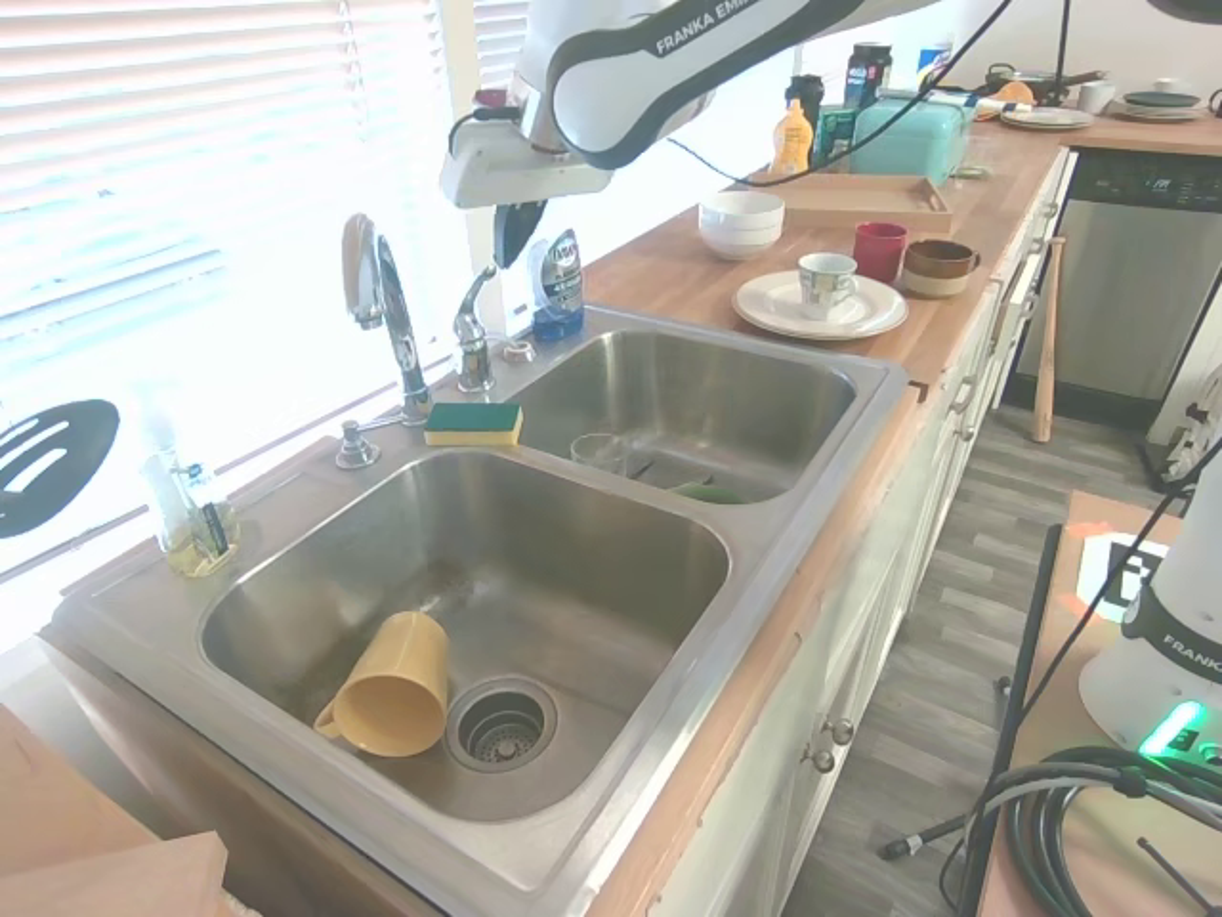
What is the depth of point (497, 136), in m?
0.70
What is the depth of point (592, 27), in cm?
63.0
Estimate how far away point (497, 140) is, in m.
0.70
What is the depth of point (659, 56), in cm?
53.7
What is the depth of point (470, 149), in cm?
68.8
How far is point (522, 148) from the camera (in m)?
0.72
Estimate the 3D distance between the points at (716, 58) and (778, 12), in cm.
4.8
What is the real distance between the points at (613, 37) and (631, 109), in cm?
5.0
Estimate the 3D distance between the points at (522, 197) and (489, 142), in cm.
8.5
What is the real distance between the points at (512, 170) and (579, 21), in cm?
15.4
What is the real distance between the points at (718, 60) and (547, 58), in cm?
19.6
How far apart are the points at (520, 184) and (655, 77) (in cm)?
24.4
